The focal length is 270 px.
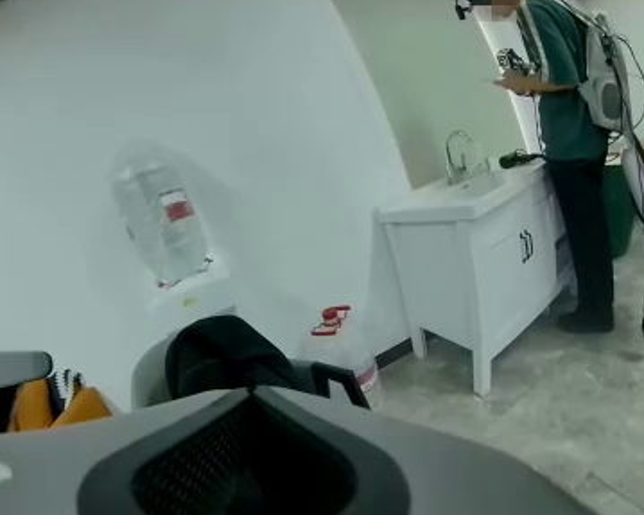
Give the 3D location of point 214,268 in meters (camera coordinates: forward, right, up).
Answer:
(0.942, -0.393, -0.040)

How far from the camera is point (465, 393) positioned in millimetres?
1122

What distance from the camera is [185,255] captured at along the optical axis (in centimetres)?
85.8

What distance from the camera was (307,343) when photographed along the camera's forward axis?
1.130 meters

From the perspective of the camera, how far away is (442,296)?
1.155 m

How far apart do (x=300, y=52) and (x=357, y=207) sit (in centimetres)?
77.9

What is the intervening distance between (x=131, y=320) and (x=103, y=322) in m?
0.135

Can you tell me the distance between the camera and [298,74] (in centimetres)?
111.4

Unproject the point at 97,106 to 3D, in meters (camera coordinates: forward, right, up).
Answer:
(0.794, -0.896, 0.651)

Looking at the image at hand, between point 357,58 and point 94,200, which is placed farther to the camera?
point 357,58

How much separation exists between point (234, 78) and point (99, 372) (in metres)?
1.465

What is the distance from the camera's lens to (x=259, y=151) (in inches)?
42.65

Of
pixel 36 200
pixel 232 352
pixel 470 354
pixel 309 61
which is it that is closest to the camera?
pixel 232 352

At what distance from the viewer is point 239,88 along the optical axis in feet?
3.350

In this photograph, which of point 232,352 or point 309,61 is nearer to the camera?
point 232,352

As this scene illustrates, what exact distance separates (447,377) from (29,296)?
6.488ft

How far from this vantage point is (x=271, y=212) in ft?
3.706

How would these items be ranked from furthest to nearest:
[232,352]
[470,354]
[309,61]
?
[470,354] → [309,61] → [232,352]

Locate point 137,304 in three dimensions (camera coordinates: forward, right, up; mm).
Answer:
(948, -758, -200)

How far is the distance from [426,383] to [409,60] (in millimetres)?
1826

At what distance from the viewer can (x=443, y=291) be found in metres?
1.132

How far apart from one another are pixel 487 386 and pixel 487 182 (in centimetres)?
100.2

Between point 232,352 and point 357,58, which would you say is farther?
point 357,58
